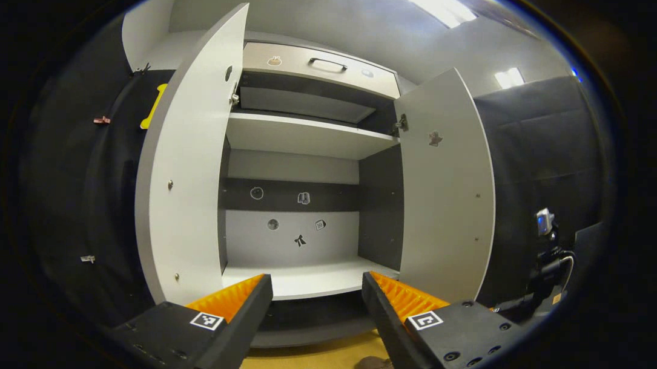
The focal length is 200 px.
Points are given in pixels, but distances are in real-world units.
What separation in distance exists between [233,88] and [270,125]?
0.148 meters

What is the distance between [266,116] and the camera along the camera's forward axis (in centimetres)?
42.7

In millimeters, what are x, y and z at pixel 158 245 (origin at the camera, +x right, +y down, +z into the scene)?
(-133, 56, 102)

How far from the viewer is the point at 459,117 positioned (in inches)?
13.56

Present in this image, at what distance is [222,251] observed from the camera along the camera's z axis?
1.552ft

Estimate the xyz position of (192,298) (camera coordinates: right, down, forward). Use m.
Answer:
(-0.155, 0.152, 0.146)

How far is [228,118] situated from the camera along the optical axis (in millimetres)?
385

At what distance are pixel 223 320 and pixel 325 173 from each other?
69.6 centimetres

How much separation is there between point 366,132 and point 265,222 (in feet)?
1.544

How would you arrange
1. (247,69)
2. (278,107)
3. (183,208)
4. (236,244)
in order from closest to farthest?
(183,208), (247,69), (236,244), (278,107)

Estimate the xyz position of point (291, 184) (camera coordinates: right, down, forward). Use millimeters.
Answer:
(-133, 1, 689)

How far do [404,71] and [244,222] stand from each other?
2.884 m

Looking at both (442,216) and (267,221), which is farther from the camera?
(267,221)

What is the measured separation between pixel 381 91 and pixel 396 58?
218.9cm

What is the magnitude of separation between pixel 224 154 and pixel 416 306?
57.9 cm

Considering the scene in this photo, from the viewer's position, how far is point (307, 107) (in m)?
0.677

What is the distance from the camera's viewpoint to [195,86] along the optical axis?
5.84 inches

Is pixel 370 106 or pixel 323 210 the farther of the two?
pixel 323 210

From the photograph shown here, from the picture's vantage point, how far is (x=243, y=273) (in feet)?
1.596

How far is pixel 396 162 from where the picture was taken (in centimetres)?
57.8

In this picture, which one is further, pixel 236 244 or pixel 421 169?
pixel 236 244

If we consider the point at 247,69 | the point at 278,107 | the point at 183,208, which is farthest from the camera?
the point at 278,107

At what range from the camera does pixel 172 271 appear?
11.5 cm
